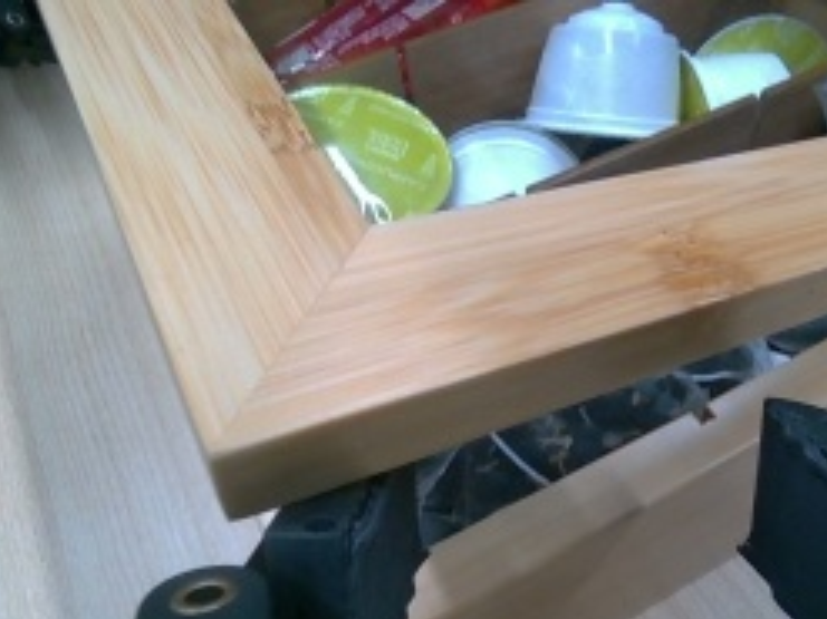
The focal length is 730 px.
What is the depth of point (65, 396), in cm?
23.1
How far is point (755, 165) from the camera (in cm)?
10.7
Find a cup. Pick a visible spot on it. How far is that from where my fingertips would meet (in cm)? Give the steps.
Where the fingertips would meet: pixel (581, 443), depth: about 11.2 cm
Cup: pixel (607, 75), depth: about 20.0 cm
Ahead = object depth - fingertip depth = 20.0 - 11.2 = 8.8 cm
Right of the fingertips: about 1.4 cm
Down from the fingertips: about -9.6 cm
Straight-line distance = sqrt(ahead^2 + right^2 + down^2) = sqrt(8.8^2 + 1.4^2 + (-9.6)^2) = 13.1 cm
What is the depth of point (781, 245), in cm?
9.4
